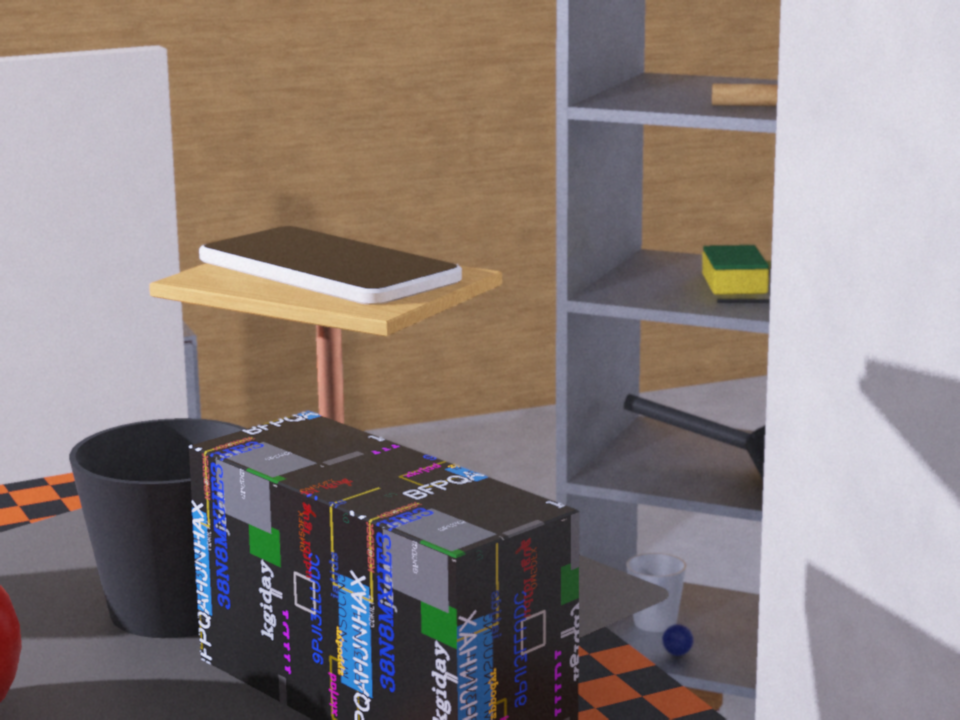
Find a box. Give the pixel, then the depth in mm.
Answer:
(381, 578), 764 mm

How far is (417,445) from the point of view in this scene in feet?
12.887

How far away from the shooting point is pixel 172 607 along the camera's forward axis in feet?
2.930

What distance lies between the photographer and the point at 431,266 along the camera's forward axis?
1.004 m

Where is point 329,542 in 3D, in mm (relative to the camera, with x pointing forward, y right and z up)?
(785, -61, -74)

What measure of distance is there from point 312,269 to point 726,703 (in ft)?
6.508

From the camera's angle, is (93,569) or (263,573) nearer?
(263,573)

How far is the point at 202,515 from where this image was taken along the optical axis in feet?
2.792

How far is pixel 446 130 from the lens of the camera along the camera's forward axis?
3.898 meters

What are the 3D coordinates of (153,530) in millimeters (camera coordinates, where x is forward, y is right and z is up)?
(874, -147, -77)

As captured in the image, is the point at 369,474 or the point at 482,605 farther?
the point at 369,474

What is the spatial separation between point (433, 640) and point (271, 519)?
103 mm

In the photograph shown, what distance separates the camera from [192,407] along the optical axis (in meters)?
2.239

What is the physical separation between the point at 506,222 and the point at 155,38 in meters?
0.824

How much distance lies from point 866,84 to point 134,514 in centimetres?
55.9

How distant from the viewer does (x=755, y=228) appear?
13.868 feet

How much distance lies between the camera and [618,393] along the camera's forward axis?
2534 mm

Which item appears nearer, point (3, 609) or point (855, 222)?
point (3, 609)
